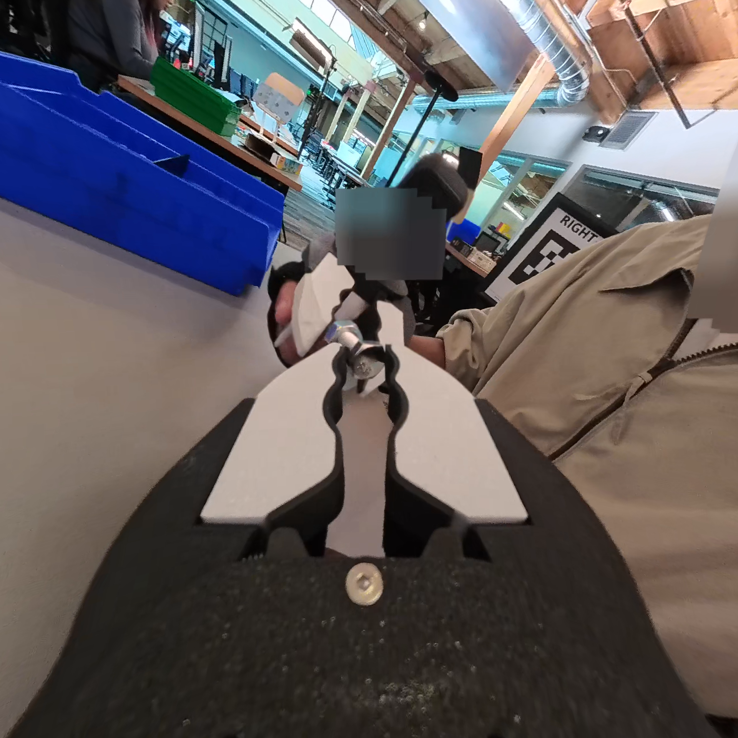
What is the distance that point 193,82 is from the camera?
4.090 ft

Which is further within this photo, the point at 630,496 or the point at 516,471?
the point at 630,496

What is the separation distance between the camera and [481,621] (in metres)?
0.04

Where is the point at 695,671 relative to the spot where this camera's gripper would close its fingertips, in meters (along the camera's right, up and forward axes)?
(0.215, -0.208, 0.060)

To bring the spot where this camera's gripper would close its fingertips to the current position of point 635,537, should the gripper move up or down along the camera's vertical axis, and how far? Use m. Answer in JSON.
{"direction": "down", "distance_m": 0.146}

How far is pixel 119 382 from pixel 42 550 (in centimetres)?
11.4

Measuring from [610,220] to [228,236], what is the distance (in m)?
4.85

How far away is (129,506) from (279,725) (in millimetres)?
184

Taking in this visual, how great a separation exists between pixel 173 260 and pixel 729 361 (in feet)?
1.80

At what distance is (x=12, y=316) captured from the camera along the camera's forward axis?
0.715 ft

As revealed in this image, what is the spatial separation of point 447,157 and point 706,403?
262.3 centimetres

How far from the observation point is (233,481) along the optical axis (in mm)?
69

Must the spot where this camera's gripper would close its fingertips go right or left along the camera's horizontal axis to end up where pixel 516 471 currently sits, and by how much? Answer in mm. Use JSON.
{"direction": "right", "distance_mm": 35}

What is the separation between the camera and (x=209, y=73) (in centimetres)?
322.8

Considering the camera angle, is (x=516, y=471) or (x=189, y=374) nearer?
(x=516, y=471)

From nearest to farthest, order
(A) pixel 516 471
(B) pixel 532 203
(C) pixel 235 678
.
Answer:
1. (C) pixel 235 678
2. (A) pixel 516 471
3. (B) pixel 532 203

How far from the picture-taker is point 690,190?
2.95m

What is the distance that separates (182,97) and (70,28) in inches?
24.23

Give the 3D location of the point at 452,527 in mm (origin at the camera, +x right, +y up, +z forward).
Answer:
(17, -32, 63)

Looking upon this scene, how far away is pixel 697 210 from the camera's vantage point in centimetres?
316.0

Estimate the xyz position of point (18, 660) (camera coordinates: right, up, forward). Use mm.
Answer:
(-132, -110, 117)

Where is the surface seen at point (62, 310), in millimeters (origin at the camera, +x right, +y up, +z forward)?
(-241, 46, 243)

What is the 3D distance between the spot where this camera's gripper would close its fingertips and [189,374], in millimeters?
191

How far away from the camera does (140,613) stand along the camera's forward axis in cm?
4.9

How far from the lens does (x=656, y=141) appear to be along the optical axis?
318.9 centimetres

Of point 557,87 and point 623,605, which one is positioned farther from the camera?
point 557,87

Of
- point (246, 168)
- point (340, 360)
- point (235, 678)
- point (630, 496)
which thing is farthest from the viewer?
point (246, 168)
